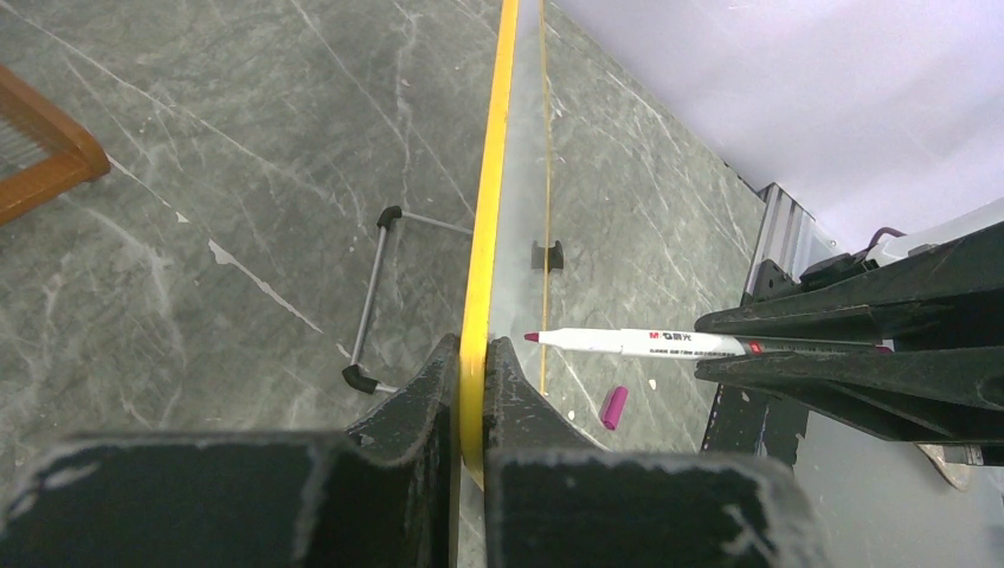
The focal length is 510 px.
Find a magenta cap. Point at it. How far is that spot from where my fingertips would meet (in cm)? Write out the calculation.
Where the fingertips would meet: pixel (479, 347), depth ≈ 14.9 cm
Magenta cap: pixel (611, 411), depth ≈ 44.9 cm
Forward = object depth − fingertip depth = 44.9 − 14.9 = 30.0 cm
Right of the fingertips ≈ 10.4 cm
Down from the fingertips ≈ 9.2 cm
Total distance = √(forward² + right² + down²) = √(30.0² + 10.4² + 9.2²) = 33.1 cm
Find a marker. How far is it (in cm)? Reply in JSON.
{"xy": [692, 346], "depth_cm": 17.9}
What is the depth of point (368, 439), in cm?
7.6
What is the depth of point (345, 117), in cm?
45.3
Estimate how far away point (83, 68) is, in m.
0.363
